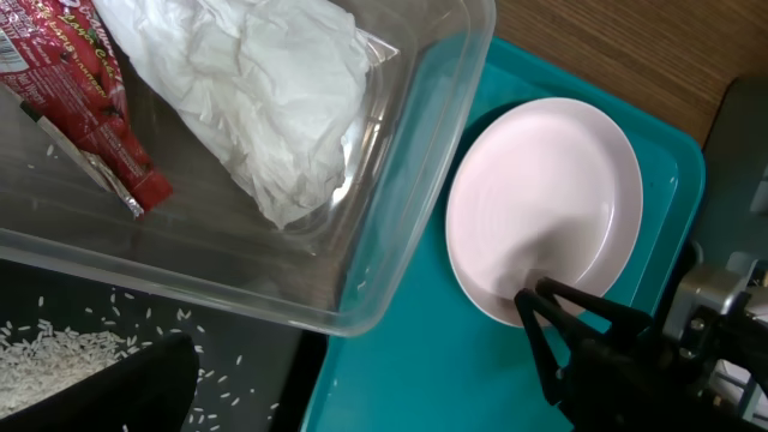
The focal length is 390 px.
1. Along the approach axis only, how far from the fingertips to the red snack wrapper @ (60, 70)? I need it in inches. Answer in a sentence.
Ignoring sideways offset, the red snack wrapper @ (60, 70) is ahead of the fingertips along the gripper's axis by 5.3in.
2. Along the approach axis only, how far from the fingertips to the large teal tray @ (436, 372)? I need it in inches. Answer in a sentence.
Ignoring sideways offset, the large teal tray @ (436, 372) is ahead of the fingertips along the gripper's axis by 6.6in.
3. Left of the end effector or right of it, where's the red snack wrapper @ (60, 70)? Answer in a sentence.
To bring the tool in line with the red snack wrapper @ (60, 70), nudge it left.
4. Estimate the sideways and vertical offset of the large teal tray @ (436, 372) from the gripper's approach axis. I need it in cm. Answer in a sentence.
In the gripper's own frame, pointing the fingers straight at the large teal tray @ (436, 372) calls for a shift of 4.3cm to the right and 19.2cm down.
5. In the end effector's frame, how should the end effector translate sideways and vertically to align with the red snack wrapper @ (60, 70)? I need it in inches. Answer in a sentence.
To center the red snack wrapper @ (60, 70) on the tool axis, the gripper moves 6.4in to the left and 2.1in up.
